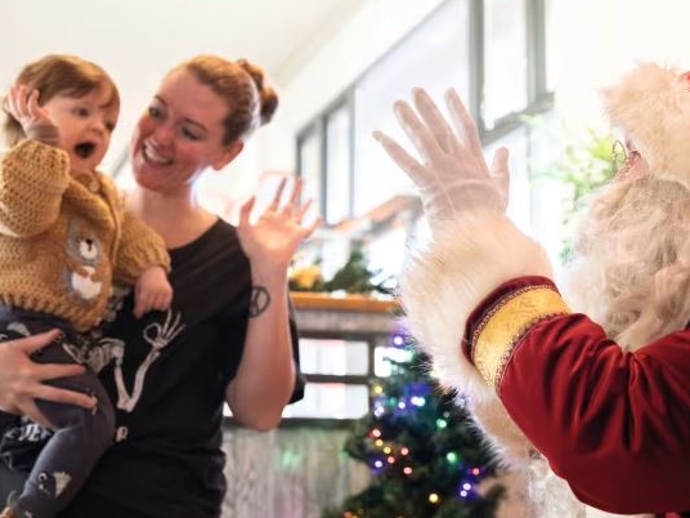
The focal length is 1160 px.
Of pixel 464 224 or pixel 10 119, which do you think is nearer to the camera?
pixel 464 224

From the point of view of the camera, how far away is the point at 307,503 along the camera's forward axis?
11.3 ft

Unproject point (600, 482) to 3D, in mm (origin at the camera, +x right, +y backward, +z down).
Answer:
(255, -1155, 223)

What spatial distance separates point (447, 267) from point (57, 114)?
1033mm

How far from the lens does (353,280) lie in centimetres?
378

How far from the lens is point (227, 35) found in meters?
8.48

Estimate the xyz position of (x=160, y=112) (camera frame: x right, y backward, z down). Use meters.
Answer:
(-0.34, -2.13, -0.27)

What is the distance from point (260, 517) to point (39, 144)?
5.79ft

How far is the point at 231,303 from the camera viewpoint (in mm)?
2014

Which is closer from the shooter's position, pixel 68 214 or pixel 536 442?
pixel 536 442

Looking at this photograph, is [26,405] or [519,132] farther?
[519,132]

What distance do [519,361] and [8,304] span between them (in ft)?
3.34

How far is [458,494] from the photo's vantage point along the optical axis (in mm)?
3312

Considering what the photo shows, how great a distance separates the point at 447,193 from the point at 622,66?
325cm

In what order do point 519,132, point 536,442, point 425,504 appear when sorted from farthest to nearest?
1. point 519,132
2. point 425,504
3. point 536,442

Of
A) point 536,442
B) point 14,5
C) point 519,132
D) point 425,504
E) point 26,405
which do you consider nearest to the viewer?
point 536,442

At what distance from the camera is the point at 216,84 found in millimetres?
2141

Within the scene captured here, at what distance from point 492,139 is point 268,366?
450cm

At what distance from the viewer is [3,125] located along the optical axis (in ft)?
7.01

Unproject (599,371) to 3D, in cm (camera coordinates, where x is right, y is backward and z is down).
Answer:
(26, -117, 11)

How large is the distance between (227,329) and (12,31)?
683 centimetres

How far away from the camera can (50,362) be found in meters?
1.89

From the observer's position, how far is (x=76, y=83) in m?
2.15
